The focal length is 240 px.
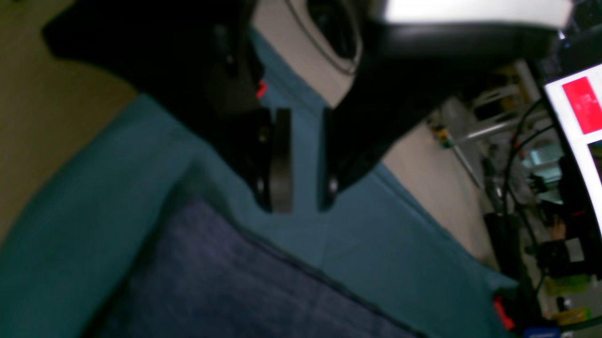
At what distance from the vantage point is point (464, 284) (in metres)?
0.402

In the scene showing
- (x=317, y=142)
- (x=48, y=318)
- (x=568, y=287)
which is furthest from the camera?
(x=568, y=287)

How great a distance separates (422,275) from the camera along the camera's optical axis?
0.328 m

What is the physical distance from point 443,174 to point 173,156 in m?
0.547

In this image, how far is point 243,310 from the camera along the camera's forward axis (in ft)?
0.525

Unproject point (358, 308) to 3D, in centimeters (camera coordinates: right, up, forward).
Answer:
(5.1, -12.7, 22.7)

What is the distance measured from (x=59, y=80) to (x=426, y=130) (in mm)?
1031

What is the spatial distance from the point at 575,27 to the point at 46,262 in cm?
94.9

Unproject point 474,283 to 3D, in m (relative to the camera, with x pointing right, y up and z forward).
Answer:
(0.295, -0.195, 0.432)

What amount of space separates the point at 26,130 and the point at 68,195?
2.662 feet

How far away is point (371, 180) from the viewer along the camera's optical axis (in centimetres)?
32.5

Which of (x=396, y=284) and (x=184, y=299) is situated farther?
(x=396, y=284)

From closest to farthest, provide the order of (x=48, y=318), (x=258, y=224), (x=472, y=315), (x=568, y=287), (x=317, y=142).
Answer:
(x=48, y=318)
(x=258, y=224)
(x=317, y=142)
(x=472, y=315)
(x=568, y=287)

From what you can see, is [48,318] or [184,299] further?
[184,299]

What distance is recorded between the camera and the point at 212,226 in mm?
158

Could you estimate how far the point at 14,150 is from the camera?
616 mm

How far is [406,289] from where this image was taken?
0.952 feet

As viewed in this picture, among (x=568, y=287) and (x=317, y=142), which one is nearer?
(x=317, y=142)

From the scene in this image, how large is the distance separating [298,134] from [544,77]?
0.658 m

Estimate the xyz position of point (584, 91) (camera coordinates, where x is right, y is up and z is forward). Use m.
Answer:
(0.593, 0.162, 0.501)

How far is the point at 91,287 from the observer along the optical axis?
11.8 centimetres

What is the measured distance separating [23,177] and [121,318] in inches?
31.01

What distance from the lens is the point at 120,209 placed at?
0.136 meters
